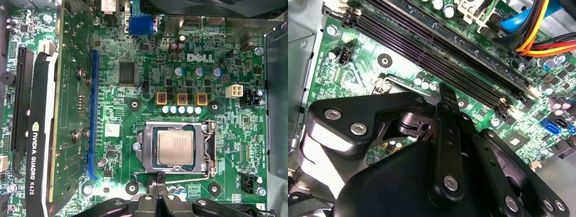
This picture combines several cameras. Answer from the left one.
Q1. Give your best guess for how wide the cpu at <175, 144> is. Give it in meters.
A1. Approx. 0.031 meters

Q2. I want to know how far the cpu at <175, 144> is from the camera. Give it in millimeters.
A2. Approx. 158 millimeters

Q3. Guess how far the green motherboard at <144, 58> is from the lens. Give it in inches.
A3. Approx. 6.6 inches

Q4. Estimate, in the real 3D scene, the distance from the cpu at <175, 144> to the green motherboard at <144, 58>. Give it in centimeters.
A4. Approx. 8.3 centimeters

